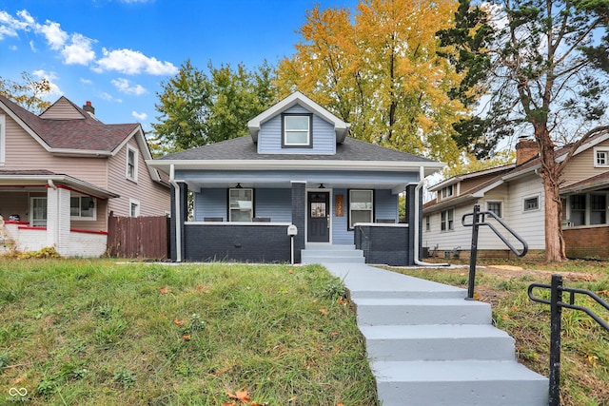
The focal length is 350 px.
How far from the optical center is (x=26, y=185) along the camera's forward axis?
1211 cm

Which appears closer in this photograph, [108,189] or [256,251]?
[256,251]

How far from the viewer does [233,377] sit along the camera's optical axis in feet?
9.66

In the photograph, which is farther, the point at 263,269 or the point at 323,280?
the point at 263,269

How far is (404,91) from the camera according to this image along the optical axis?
18.8 meters

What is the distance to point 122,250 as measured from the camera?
13.1 metres

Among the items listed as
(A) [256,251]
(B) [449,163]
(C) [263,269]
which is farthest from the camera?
(B) [449,163]

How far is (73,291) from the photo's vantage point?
4.50 metres

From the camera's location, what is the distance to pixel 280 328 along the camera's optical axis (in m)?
3.56

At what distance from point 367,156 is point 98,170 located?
10.7 metres

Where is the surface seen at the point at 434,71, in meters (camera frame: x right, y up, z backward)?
(6.78, 6.85, -18.05)

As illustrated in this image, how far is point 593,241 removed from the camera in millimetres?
13297

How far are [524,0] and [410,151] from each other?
8.41 meters

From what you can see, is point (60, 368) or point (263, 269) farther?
point (263, 269)

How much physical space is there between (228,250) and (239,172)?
2468 mm

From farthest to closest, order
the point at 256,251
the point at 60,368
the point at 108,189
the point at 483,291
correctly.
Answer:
the point at 108,189 → the point at 256,251 → the point at 483,291 → the point at 60,368

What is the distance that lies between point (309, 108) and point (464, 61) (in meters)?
5.61

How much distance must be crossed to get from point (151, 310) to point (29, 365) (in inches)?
43.8

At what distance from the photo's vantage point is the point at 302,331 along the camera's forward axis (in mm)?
3510

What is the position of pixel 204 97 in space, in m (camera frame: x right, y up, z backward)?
(-7.27, 7.65, -25.05)

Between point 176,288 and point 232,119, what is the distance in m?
19.5

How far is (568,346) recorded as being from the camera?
3328 mm

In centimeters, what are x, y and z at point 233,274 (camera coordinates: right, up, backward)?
(-109, -110, -532)
